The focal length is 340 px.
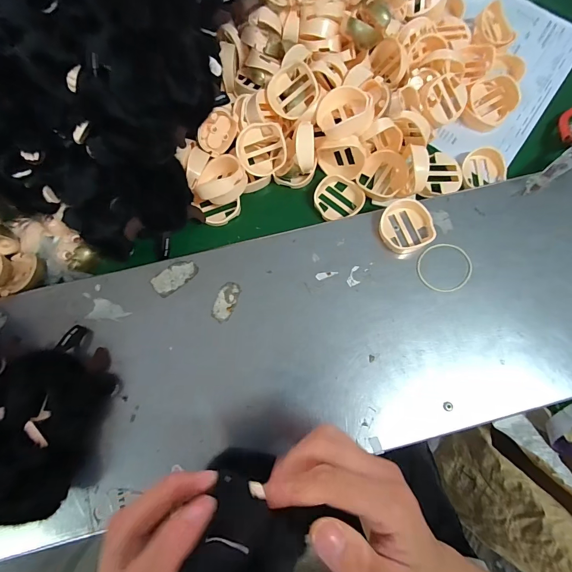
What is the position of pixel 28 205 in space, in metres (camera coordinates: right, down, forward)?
(-0.271, -0.085, 0.354)

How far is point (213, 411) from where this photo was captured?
1.072 ft

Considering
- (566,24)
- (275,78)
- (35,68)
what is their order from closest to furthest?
(35,68), (275,78), (566,24)

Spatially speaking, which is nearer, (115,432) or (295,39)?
(115,432)

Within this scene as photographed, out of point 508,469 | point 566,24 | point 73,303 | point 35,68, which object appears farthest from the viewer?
point 508,469

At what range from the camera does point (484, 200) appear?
0.377 m

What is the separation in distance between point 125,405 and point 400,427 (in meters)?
0.266

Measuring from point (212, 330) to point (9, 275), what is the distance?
0.226m

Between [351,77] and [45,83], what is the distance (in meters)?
0.307

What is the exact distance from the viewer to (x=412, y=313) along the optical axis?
350 millimetres

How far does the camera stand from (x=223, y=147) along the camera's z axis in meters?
0.396

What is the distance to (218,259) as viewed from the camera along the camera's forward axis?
1.199 ft

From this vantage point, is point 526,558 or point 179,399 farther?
point 526,558

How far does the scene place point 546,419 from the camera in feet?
1.994

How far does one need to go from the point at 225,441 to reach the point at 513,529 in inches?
19.89

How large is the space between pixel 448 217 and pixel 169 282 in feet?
1.030

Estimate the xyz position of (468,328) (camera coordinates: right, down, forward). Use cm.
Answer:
(18.8, 4.4, 34.7)

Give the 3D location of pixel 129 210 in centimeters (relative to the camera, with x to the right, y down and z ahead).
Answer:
(-16.0, -7.8, 34.5)

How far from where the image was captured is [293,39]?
411 mm

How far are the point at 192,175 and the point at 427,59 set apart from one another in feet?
1.069

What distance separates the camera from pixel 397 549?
19.2 centimetres

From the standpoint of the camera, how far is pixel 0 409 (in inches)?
10.97
